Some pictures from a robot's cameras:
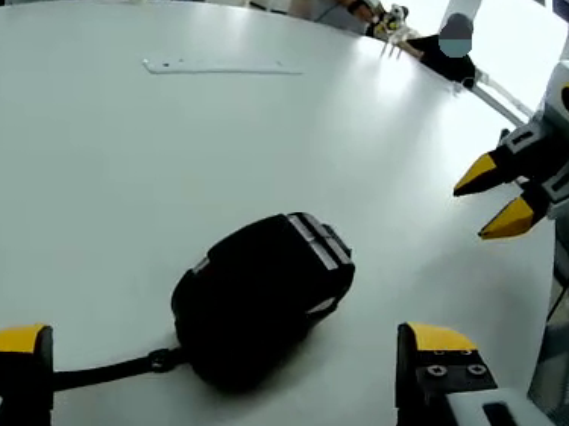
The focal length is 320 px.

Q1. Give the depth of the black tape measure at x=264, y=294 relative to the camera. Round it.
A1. About 12 centimeters.

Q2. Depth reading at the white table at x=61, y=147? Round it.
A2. About 23 centimeters.

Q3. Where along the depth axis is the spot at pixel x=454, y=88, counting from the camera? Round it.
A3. About 133 centimeters.

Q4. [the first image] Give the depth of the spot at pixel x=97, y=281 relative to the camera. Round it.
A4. About 17 centimeters.

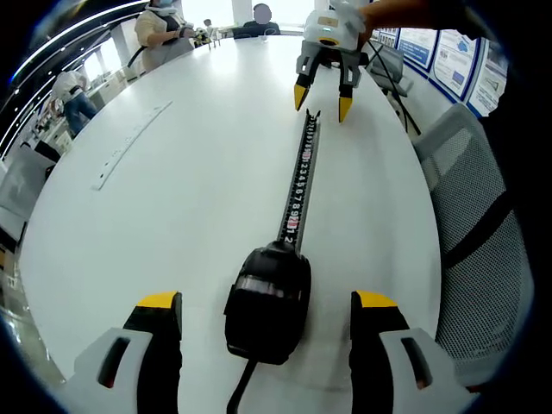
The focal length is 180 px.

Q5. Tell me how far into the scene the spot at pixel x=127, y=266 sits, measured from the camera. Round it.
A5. About 17 centimeters.

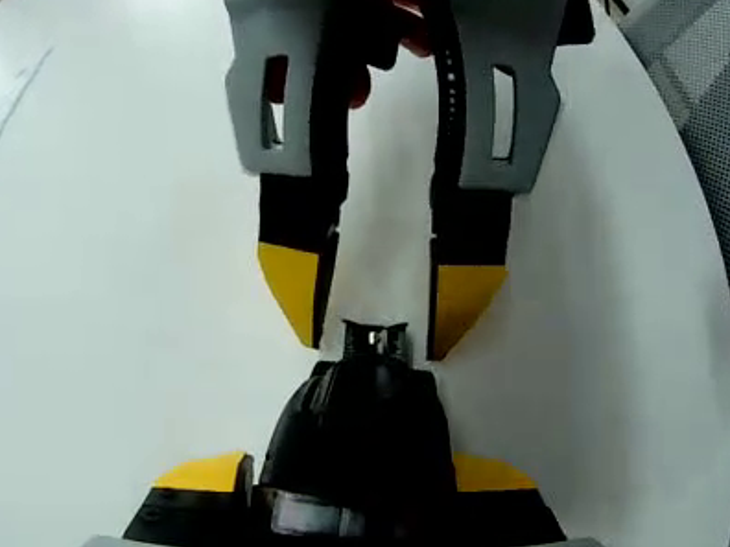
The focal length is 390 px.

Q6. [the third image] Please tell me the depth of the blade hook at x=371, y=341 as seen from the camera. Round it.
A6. About 16 centimeters.

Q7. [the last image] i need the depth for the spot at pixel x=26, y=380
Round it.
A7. About 16 centimeters.

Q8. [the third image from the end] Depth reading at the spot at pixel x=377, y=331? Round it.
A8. About 22 centimeters.

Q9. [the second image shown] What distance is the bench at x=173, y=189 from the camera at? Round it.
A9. About 23 centimeters.

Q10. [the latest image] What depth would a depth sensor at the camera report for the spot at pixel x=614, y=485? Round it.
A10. About 14 centimeters.

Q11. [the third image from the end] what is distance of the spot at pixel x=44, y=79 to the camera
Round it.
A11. About 30 centimeters.

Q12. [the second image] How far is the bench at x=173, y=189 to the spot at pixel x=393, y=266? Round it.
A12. About 30 centimeters.

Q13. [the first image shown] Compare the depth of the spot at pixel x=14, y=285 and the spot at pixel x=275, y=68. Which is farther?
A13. The spot at pixel x=275, y=68.

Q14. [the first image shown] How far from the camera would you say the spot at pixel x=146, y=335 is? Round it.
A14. About 16 centimeters.

